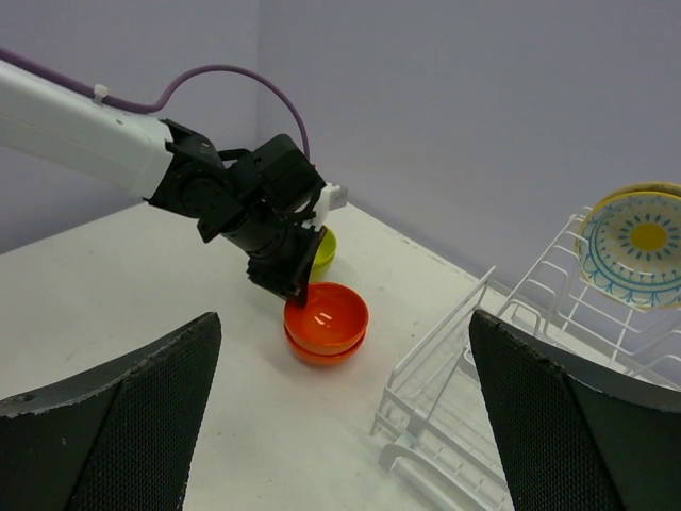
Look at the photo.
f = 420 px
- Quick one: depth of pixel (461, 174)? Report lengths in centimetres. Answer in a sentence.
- Pixel (461, 174) is at a depth of 73.4 cm.
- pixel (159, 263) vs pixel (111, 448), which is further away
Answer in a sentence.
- Between pixel (111, 448) and pixel (159, 263), the one that lies farther from the camera is pixel (159, 263).
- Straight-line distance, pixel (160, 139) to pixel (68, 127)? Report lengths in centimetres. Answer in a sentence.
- Pixel (160, 139) and pixel (68, 127) sit about 6.2 cm from each other.
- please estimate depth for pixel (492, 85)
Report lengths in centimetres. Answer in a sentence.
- Along the camera's viewing axis, pixel (492, 85) is 63.8 cm out.
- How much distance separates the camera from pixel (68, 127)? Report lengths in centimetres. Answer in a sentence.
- The estimated depth of pixel (68, 127) from the camera is 29.9 cm.
